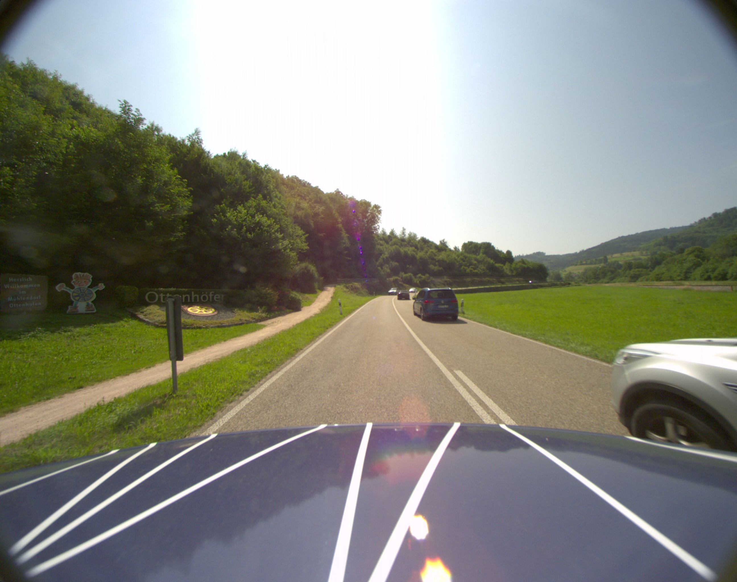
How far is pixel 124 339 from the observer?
936 cm

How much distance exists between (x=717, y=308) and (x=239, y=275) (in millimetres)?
33761

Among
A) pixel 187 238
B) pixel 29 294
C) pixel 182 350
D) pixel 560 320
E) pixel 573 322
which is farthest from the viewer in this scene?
pixel 187 238

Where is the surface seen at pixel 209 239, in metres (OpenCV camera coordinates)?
(-11.88, -4.03, 19.18)

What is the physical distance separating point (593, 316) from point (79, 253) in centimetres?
2961

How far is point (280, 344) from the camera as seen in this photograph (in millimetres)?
8449

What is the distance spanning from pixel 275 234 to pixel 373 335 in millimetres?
15853

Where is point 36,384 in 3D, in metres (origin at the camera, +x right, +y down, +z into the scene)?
(-6.51, 1.76, 5.06)

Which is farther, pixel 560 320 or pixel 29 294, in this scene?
pixel 560 320

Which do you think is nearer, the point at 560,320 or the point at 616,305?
the point at 560,320

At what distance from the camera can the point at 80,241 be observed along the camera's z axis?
1375 cm

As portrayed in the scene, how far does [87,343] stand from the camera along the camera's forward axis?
8552 mm

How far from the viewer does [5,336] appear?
8.01 meters

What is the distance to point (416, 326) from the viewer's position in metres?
11.7

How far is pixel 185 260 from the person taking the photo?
19.4 m

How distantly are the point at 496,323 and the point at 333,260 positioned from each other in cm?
5456

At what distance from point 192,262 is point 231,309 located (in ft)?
24.1

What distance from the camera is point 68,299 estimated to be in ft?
44.1

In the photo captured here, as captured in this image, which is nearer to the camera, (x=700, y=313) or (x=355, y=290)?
(x=700, y=313)

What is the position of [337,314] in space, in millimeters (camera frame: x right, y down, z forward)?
(-2141, 1331, 16968)

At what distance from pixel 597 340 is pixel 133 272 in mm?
27323

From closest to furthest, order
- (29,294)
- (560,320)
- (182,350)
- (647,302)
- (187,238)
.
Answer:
1. (182,350)
2. (29,294)
3. (560,320)
4. (187,238)
5. (647,302)

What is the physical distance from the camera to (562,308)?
22974 millimetres
